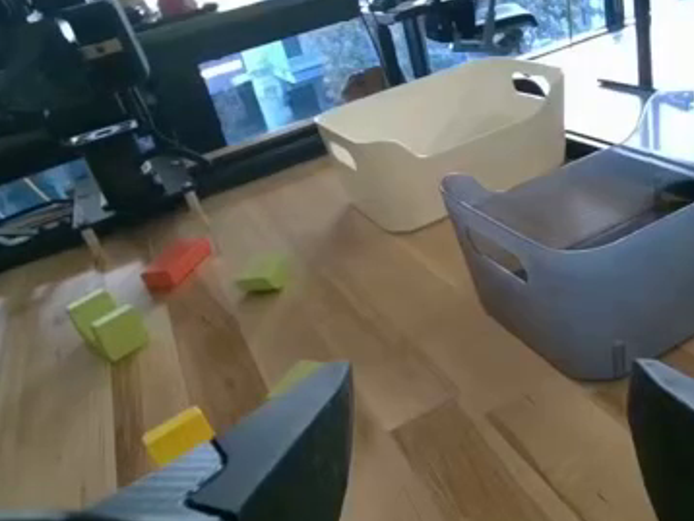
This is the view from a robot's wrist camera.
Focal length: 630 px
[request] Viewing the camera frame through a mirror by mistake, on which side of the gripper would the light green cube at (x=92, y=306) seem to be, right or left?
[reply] right
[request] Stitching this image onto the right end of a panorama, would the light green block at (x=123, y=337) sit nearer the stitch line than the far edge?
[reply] yes
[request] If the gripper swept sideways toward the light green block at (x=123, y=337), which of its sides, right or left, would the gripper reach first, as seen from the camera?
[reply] right
